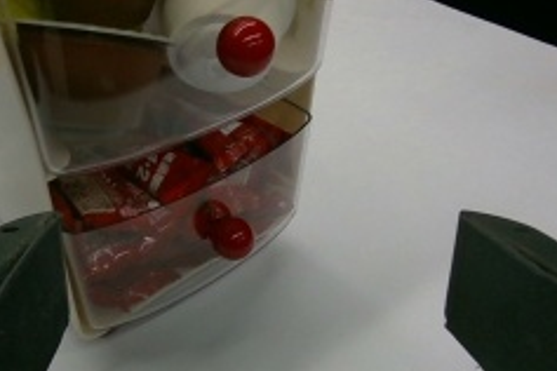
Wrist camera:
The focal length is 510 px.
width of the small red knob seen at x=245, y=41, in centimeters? 1.6
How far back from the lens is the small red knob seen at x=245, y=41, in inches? 5.7
